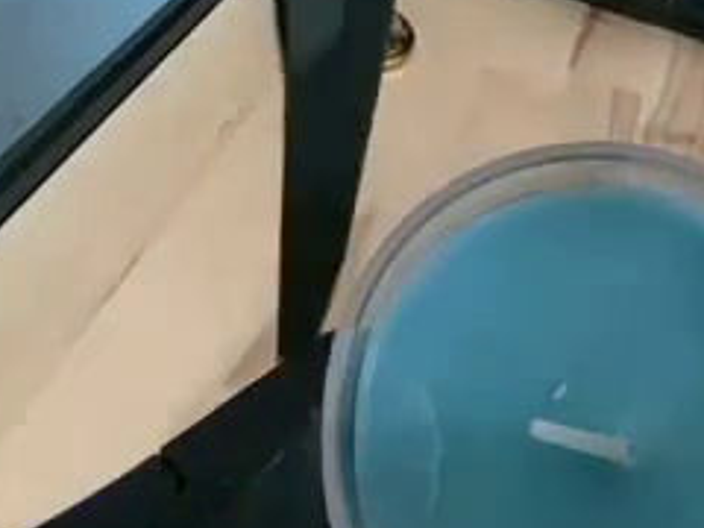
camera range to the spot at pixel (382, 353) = 8.6 centimeters
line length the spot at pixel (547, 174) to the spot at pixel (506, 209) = 0.5 centimeters
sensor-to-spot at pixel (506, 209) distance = 8.6 centimeters
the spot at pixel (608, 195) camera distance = 8.4 centimeters
